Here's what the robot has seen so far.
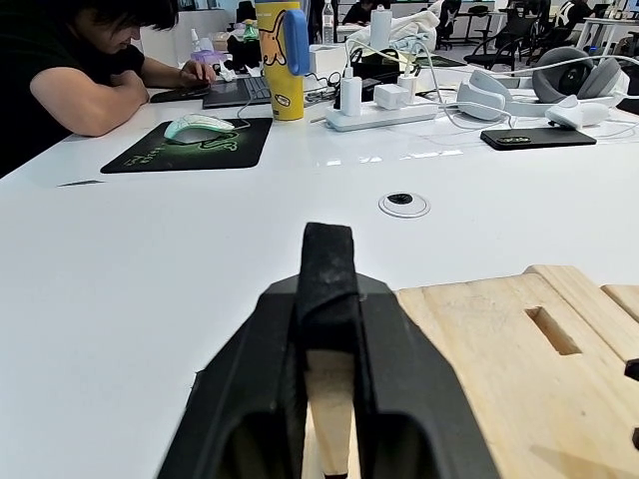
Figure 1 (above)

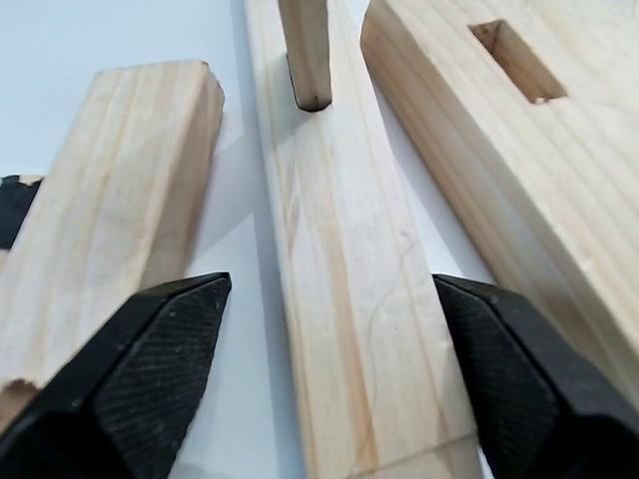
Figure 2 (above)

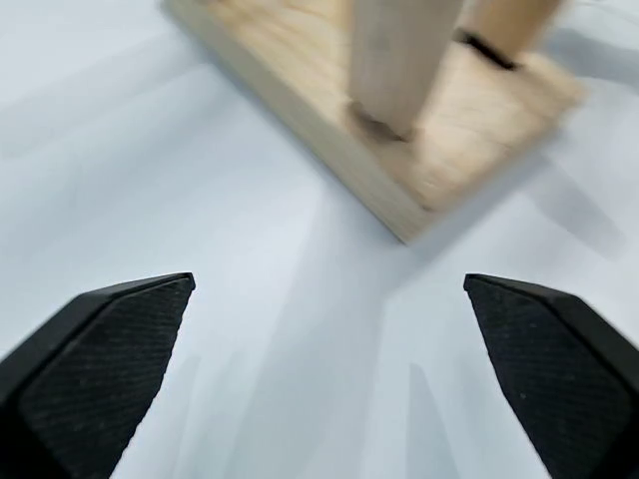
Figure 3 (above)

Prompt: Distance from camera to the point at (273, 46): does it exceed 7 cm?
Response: Yes

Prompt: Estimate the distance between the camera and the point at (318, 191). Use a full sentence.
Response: In camera coordinates, the point at (318, 191) has a depth of 15.6 cm.

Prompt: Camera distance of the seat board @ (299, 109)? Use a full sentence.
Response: The camera sees the seat board @ (299, 109) at a depth of 15.4 cm.

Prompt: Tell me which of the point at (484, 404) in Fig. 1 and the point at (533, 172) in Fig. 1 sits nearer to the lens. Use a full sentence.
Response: Between the point at (484, 404) in Fig. 1 and the point at (533, 172) in Fig. 1, the one more in the foreground is the point at (484, 404) in Fig. 1.

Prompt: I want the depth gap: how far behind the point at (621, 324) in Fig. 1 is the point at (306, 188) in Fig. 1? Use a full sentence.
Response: The camera's distance to the point at (306, 188) in Fig. 1 is greater than its distance to the point at (621, 324) in Fig. 1 by 21.5 cm.

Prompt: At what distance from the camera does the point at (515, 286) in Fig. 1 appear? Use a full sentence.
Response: The camera sees the point at (515, 286) in Fig. 1 at a depth of 21.4 cm.

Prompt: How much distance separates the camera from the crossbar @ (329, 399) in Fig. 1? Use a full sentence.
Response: The depth of the crossbar @ (329, 399) in Fig. 1 is 7.8 cm.

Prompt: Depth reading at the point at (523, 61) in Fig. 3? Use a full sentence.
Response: The distance between the camera and the point at (523, 61) in Fig. 3 comes out to 16.4 cm.

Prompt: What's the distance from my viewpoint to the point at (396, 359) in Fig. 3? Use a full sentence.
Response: By my estimate, the point at (396, 359) in Fig. 3 is 12.3 cm from the camera.

